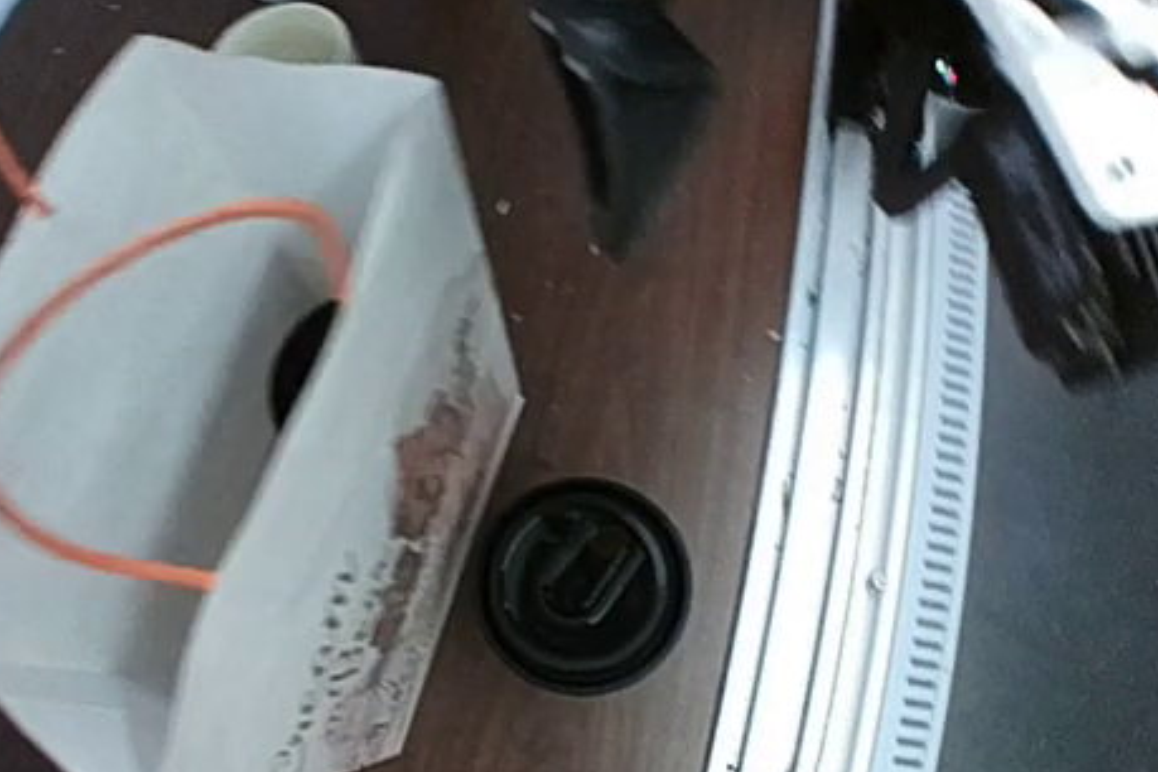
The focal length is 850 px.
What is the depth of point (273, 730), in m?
0.227
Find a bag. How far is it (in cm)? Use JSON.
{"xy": [193, 690], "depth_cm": 17.0}
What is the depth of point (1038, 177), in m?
0.114
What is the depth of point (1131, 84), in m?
0.116
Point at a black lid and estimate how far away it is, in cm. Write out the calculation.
Pixel: (624, 594)
Endpoints: (587, 480), (587, 692)
Size in pixels = 692 − 480 = 212 px
Actual size ≈ 9.2 cm
Distance = focal length × actual size / size in pixels = 850 × 9.2 / 212 = 36.9 cm
